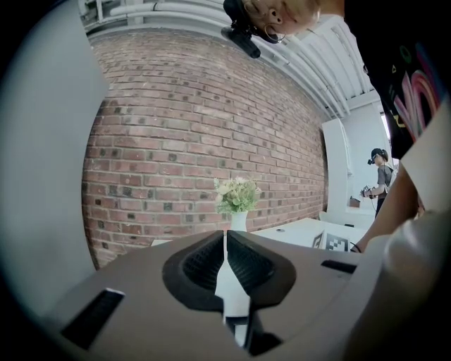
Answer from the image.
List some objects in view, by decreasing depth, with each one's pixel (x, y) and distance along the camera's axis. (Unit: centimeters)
white vase: [238, 222], 35.2 cm
flower bouquet: [237, 196], 32.7 cm

